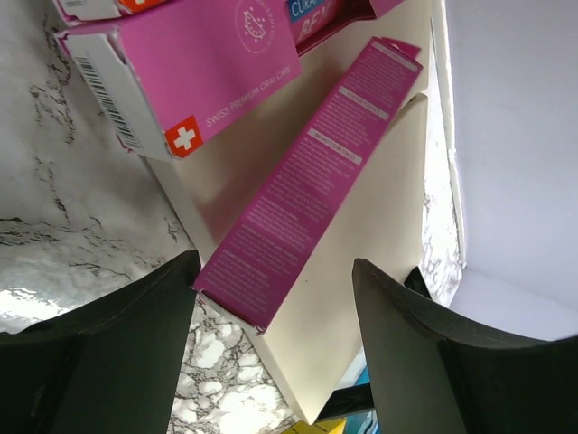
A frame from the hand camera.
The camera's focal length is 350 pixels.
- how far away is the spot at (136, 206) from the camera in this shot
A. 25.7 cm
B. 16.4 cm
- B. 16.4 cm
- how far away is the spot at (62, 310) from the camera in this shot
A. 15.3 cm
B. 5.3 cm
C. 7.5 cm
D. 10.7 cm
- A. 15.3 cm
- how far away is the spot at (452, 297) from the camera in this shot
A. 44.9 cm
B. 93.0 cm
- B. 93.0 cm
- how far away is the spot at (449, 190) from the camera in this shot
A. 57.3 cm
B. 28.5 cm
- A. 57.3 cm
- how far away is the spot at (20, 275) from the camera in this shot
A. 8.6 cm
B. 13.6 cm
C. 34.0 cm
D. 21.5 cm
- B. 13.6 cm
